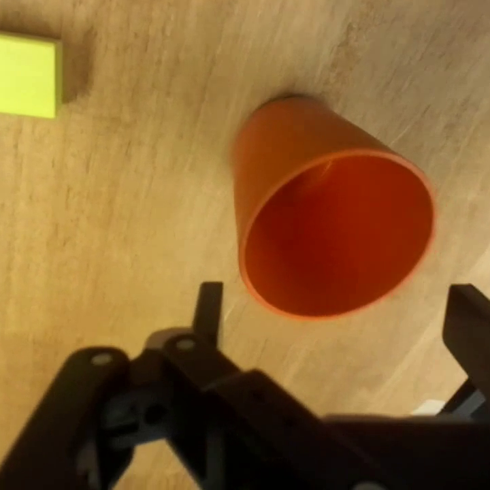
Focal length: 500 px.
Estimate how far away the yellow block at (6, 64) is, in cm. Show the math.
Physical span ≈ 2.9 cm
Opposite edges: (1, 111), (10, 34)
Span in the image = √((10 − 1)² + (111 − 34)²) = 78 px
Distance = focal length × physical span ÷ span in the image = 500 × 2.9 ÷ 78 = 18.6 cm
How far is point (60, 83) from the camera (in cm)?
19.8
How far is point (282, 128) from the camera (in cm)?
20.5
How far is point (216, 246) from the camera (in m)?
0.281
